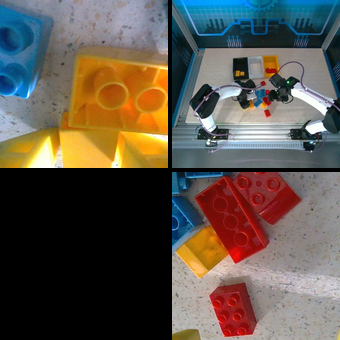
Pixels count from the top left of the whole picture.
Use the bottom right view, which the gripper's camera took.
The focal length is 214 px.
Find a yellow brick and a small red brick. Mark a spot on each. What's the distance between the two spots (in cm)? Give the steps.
Yellow brick: pixel (201, 253), depth ≈ 18.0 cm
Small red brick: pixel (232, 309), depth ≈ 20.3 cm
Gap in the image plane ≈ 5.7 cm
Depth gap = 20.3 - 18.0 = 2.3 cm
Distance = √(gap in the image plane² + depth gap²) = √(5.7² + 2.3²) = 6.1 cm
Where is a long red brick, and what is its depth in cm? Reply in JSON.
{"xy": [232, 226], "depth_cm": 17.3}
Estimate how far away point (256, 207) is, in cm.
16.6
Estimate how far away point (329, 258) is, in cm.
18.9
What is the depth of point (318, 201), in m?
0.175
